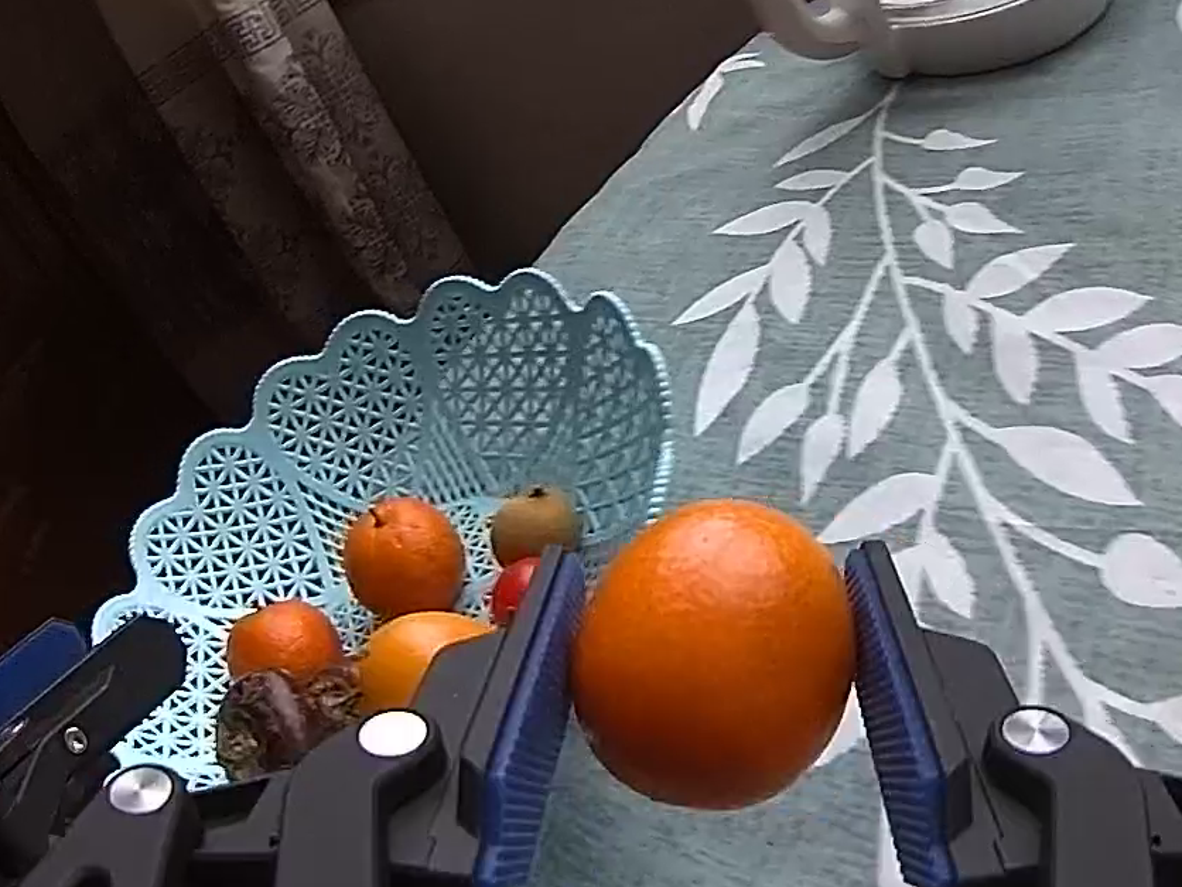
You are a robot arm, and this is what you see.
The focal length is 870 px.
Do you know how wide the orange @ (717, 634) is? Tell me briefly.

About 3.4 cm, judging by the image.

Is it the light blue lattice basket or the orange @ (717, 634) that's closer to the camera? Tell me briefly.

The orange, by the look of it.

